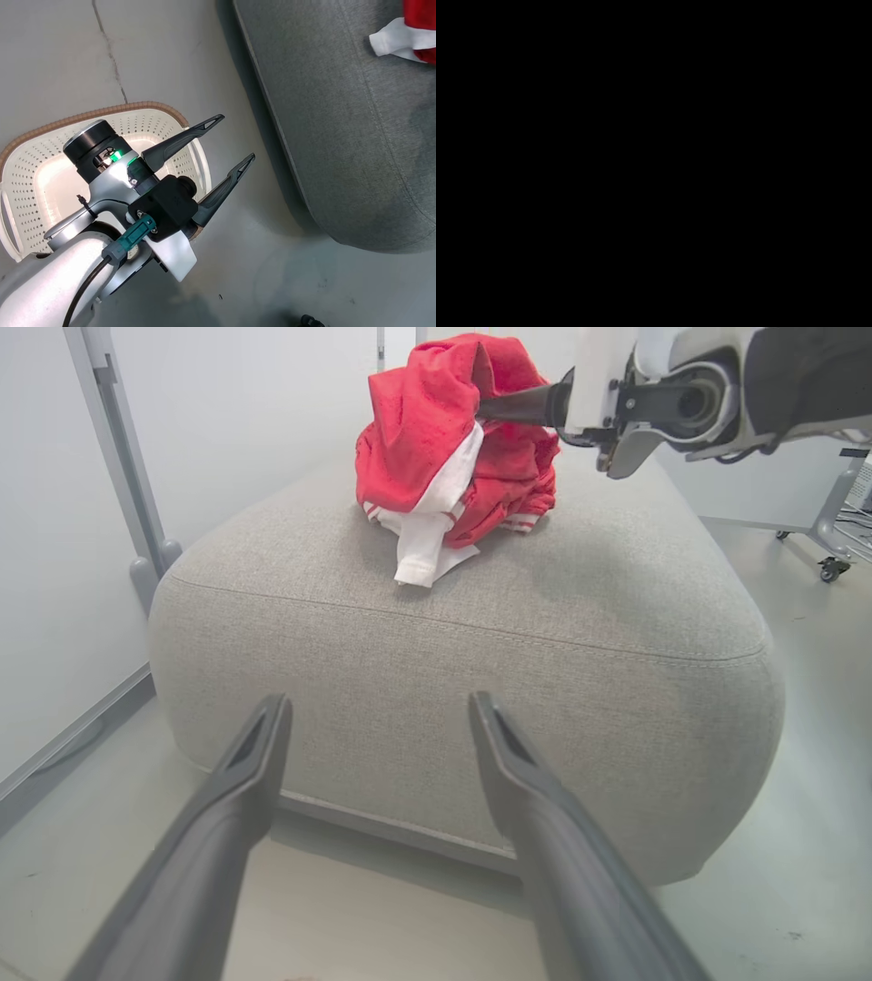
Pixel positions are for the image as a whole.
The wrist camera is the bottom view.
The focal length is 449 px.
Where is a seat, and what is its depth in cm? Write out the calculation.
Pixel: (442, 690)
Opposite edges: (163, 579), (783, 700)
Apparent span = sqrt((783 - 163)**2 + (700 - 579)**2) = 632 px
Actual span ~ 50.4 cm
Distance from the camera = focal length * actual span / apparent span = 449 * 50.4 / 632 = 35.8 cm
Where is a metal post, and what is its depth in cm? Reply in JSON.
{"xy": [123, 465], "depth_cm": 62.1}
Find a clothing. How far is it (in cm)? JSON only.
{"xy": [442, 427], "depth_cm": 29.0}
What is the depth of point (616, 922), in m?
0.05
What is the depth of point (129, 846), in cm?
53.2
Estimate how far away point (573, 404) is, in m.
0.26
